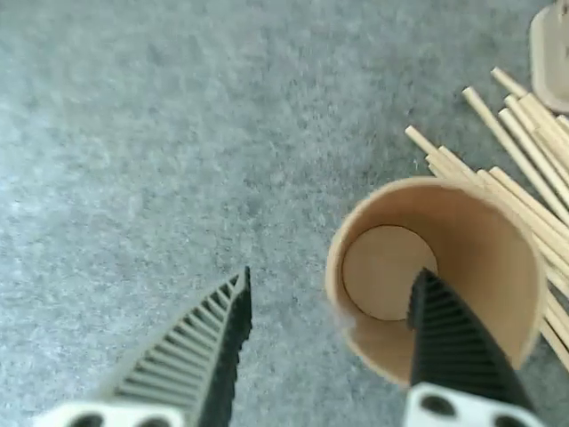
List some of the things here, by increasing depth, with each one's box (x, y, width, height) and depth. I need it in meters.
1. wooden stick: [541, 321, 28, 51], 0.234 m
2. wooden stick: [546, 265, 23, 34], 0.236 m
3. wooden stick: [489, 166, 80, 75], 0.244 m
4. wooden stick: [438, 146, 39, 38], 0.246 m
5. wooden stick: [557, 115, 12, 19], 0.247 m
6. wooden stick: [499, 109, 70, 96], 0.248 m
7. wooden stick: [405, 125, 35, 32], 0.252 m
8. wooden stick: [491, 67, 37, 31], 0.255 m
9. beige plastic object: [530, 0, 39, 112], 0.257 m

